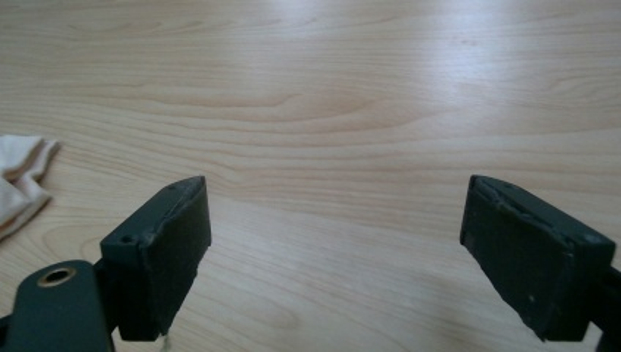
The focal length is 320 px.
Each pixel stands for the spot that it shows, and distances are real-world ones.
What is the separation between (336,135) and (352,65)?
0.219 feet

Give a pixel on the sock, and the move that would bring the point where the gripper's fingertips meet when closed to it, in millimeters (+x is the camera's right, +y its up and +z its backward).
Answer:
[21, 182], offset (-186, 2, -82)

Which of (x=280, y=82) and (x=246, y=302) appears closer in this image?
(x=246, y=302)

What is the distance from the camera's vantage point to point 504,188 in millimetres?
82

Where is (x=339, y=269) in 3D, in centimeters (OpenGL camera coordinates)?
(1.2, -4.0, -13.6)

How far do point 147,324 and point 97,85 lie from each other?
27.4 centimetres

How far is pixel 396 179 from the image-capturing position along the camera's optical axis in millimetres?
157

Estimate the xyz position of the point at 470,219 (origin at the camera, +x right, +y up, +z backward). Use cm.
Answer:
(4.6, -1.3, -9.1)

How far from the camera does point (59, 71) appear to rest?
0.301m

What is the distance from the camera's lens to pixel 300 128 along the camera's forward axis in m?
0.191

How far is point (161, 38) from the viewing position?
0.987 feet

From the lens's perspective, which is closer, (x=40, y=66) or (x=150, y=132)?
(x=150, y=132)

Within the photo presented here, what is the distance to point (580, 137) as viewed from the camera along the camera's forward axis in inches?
5.98

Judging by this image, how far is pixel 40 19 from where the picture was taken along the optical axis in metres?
0.399

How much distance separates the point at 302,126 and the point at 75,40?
31.1cm

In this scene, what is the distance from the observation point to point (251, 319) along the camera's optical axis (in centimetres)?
12.9

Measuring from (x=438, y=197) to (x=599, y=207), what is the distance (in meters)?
0.062

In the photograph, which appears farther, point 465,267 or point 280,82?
point 280,82
